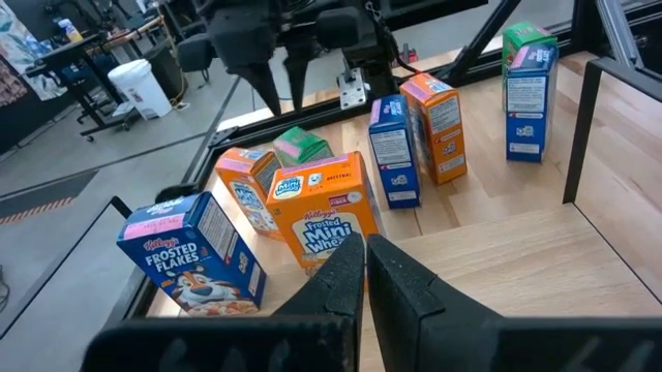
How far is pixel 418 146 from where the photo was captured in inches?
17.60

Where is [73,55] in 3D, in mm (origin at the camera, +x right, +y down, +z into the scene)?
(-2720, -1402, 3466)

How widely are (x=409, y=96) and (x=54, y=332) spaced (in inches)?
86.08

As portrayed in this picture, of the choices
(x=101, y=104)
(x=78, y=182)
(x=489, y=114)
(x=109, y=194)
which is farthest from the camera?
(x=101, y=104)

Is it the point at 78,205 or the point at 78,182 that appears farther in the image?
the point at 78,182

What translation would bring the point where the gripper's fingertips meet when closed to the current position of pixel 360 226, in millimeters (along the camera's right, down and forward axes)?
(9, 9, 137)

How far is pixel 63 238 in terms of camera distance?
2.41 metres

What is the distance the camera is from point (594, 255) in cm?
26.2

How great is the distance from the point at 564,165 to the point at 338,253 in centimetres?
41.8

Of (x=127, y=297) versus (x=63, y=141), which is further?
(x=63, y=141)

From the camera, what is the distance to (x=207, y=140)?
2983 mm

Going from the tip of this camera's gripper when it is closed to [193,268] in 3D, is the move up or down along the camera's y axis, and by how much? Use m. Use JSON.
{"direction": "down", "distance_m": 0.047}

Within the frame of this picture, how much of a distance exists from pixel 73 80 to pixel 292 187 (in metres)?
4.56

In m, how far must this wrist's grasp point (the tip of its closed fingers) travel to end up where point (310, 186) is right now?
0.13

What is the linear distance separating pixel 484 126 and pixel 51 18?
440.5cm

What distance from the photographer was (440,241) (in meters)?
0.32

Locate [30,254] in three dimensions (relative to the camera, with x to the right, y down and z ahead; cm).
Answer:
(-216.6, 46.8, 236.7)

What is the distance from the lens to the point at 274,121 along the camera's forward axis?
0.71 metres

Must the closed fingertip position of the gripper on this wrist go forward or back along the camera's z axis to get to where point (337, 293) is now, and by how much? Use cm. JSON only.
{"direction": "back", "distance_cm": 4.4}

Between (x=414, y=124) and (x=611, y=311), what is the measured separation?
0.28 metres

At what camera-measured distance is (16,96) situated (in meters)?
4.53

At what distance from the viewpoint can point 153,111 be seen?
3716mm

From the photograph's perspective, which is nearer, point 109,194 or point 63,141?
point 109,194

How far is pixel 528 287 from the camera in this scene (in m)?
0.26

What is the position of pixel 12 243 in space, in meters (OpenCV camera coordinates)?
(-2.493, 0.421, 2.577)

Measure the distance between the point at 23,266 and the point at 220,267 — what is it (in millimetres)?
2904

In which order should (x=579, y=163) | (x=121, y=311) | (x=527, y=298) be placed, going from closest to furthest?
(x=527, y=298) → (x=579, y=163) → (x=121, y=311)
